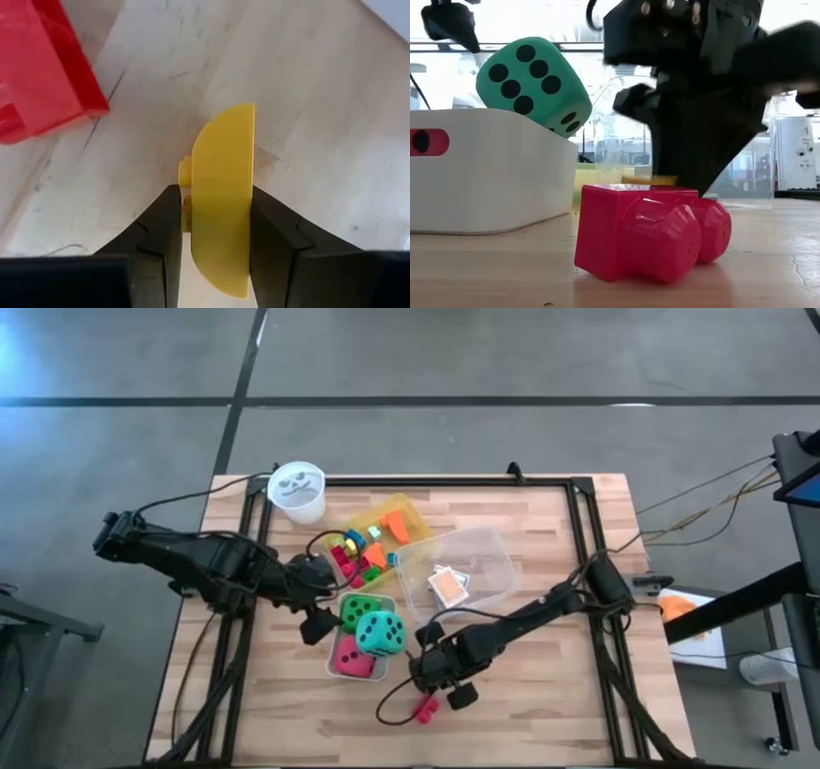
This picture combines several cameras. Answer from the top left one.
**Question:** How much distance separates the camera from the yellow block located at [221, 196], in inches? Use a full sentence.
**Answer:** The camera sees the yellow block located at [221, 196] at a depth of 3.4 inches.

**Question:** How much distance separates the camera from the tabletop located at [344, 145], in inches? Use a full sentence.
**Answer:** The camera sees the tabletop located at [344, 145] at a depth of 5.3 inches.

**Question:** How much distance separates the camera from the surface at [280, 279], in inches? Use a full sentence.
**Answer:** The camera sees the surface at [280, 279] at a depth of 2.7 inches.

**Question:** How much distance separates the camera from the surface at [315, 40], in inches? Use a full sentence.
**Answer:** The camera sees the surface at [315, 40] at a depth of 5.0 inches.

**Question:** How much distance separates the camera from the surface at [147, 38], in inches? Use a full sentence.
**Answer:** The camera sees the surface at [147, 38] at a depth of 4.4 inches.

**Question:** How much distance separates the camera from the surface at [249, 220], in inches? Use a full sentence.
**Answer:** The camera sees the surface at [249, 220] at a depth of 3.5 inches.

